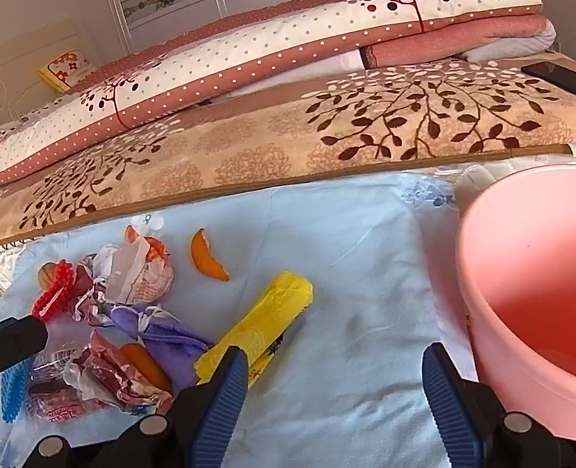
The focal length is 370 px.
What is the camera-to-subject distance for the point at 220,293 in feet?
0.958

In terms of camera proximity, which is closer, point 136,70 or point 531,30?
point 531,30

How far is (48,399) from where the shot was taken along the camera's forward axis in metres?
0.223

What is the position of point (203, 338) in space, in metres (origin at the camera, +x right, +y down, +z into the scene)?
(-0.057, 0.068, 0.236)

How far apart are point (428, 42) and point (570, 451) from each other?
0.667 meters

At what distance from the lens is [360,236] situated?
293mm

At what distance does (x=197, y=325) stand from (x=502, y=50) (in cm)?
67.8

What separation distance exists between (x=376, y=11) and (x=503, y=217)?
1.520ft

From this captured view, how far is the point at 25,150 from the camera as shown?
2.623 feet

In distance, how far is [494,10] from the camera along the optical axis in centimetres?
49.0

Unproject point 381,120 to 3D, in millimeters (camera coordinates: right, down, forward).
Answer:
(116, -146, 451)

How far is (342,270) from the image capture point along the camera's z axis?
0.893ft

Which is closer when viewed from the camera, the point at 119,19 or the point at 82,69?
the point at 82,69

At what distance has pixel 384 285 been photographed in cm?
24.4

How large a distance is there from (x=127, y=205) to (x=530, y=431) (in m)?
0.559

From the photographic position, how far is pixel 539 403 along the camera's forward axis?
14.4 centimetres

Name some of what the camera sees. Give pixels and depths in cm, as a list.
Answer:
- dark phone (569, 80): 41.7 cm
- yellow bag (258, 331): 22.1 cm

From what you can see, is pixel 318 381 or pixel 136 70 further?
pixel 136 70
